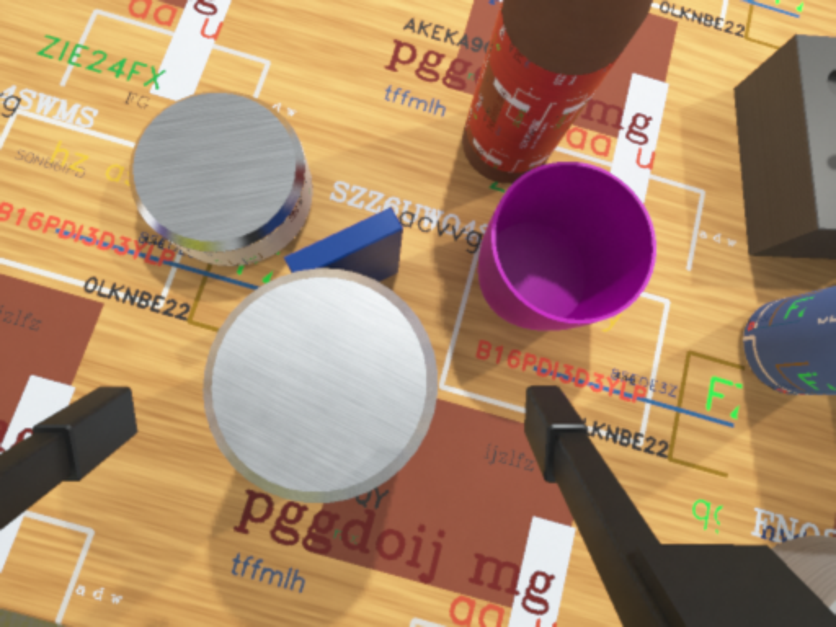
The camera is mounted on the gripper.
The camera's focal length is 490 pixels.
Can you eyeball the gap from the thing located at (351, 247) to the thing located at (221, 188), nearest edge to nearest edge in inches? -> 1.1
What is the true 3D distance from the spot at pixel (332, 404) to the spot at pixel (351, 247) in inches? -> 2.8
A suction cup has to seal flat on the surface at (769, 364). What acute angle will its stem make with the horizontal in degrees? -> 0
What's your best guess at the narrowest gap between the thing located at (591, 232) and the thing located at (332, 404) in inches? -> 1.8
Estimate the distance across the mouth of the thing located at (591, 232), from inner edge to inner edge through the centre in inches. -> 2.8
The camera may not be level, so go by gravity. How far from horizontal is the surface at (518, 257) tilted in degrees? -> 0
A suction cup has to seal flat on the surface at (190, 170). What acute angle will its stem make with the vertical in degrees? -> 0
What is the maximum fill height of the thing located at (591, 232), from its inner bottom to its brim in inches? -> 2.4
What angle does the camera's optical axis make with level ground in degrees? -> 80
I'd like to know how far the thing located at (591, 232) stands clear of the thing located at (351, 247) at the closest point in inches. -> 1.5
